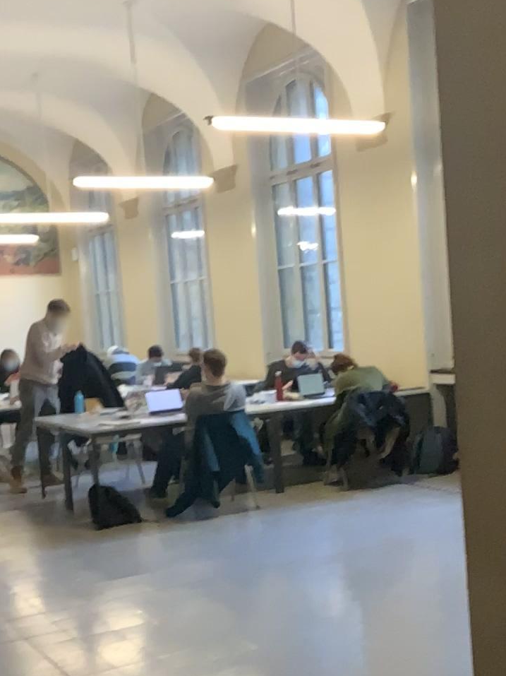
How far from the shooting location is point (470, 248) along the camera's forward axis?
3.12m

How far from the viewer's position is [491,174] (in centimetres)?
303

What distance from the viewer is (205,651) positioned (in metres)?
4.92

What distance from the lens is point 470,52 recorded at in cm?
313

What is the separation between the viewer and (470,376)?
3199 mm
